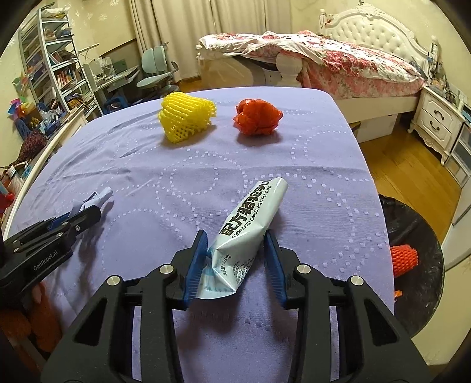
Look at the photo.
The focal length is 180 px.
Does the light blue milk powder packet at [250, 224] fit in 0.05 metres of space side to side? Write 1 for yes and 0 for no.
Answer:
1
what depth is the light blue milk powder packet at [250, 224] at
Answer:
About 0.106 metres from the camera.
